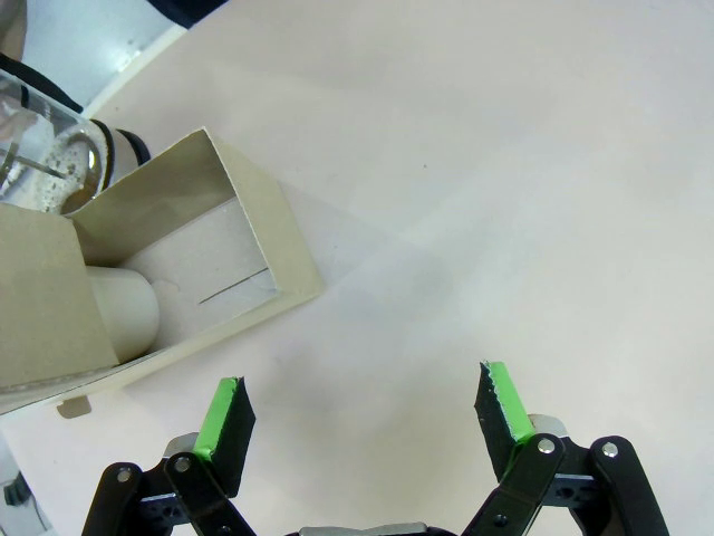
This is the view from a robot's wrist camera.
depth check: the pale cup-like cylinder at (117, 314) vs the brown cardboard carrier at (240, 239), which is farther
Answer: It would be the brown cardboard carrier.
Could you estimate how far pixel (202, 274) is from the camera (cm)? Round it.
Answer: The camera is 26 centimetres from pixel (202, 274).
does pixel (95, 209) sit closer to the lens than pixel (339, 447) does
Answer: Yes.
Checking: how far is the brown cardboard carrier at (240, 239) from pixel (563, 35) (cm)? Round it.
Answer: Roughly 28 centimetres in a straight line.
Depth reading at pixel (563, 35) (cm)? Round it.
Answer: The depth is 24 centimetres.
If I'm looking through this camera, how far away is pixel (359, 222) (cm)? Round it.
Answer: I'd say 25 centimetres.
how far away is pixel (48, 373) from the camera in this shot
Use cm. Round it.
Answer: Looks like 12 centimetres.
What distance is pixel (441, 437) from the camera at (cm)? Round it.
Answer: That's 23 centimetres.
